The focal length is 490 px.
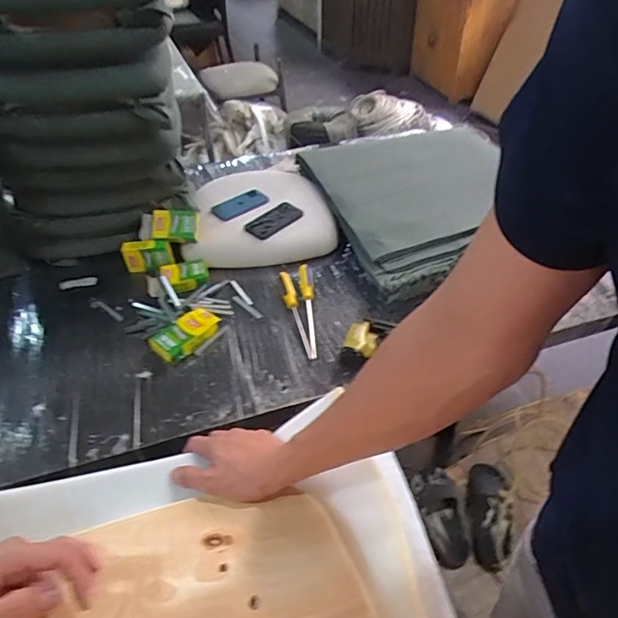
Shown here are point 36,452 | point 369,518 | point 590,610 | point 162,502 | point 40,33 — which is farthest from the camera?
point 40,33

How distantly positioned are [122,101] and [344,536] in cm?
107.0

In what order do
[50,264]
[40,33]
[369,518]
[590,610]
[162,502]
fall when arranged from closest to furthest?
1. [590,610]
2. [369,518]
3. [162,502]
4. [40,33]
5. [50,264]

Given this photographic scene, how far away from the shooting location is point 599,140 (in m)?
0.22

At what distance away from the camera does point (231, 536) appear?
0.48m

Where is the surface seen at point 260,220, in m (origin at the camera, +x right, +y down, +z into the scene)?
(-0.131, -0.237, 1.332)

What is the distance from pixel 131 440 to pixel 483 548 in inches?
35.88

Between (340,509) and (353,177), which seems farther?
(353,177)

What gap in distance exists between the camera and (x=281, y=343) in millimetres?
1111

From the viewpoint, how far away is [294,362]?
3.539 feet

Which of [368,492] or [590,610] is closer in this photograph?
[590,610]

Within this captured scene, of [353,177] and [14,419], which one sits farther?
[353,177]

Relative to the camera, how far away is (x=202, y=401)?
1002 millimetres

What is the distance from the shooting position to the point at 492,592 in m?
1.18

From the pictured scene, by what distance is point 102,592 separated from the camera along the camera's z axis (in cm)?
44.4

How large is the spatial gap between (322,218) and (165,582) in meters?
1.05

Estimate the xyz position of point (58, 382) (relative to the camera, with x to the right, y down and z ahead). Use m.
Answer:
(-0.535, 0.158, 1.055)

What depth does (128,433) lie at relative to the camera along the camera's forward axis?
3.125ft

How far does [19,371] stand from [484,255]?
107.1 centimetres

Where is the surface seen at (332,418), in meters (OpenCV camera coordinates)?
(0.021, 0.099, 0.446)

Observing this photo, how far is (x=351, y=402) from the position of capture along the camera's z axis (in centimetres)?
42.2

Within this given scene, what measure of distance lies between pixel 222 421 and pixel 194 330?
0.743ft

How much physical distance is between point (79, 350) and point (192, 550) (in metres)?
0.79
